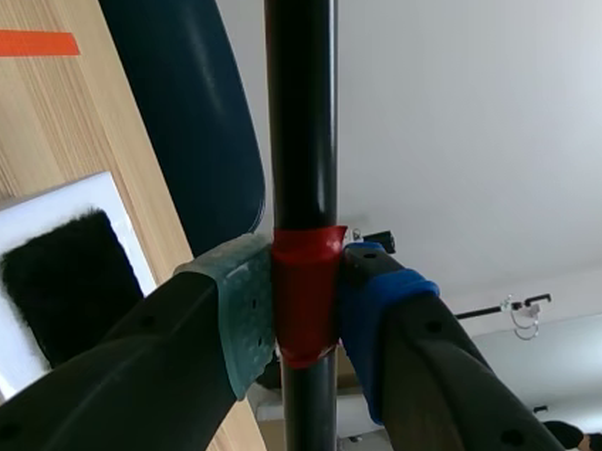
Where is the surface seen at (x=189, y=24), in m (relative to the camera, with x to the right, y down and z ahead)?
(-0.118, -0.216, 0.619)

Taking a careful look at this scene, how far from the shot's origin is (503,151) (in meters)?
1.655

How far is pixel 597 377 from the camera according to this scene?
2.371 metres

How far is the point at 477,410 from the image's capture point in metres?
0.068

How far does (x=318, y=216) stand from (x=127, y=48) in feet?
1.824

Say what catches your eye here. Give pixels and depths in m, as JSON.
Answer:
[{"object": "long black charging rod", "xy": [297, 94], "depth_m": 0.105}]

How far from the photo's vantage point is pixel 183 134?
0.629m

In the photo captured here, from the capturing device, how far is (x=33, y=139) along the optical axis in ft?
1.462

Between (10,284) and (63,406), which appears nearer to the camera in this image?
(63,406)

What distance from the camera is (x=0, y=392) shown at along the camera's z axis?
27.5cm

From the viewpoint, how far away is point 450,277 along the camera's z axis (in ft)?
6.991

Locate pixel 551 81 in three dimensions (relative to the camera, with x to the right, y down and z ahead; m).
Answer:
(0.685, -0.395, 1.465)

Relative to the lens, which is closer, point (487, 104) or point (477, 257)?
point (487, 104)

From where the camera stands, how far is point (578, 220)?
191.3 centimetres

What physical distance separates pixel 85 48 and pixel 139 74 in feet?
0.274

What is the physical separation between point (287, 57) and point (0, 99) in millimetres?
390

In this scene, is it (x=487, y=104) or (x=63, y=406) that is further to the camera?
(x=487, y=104)
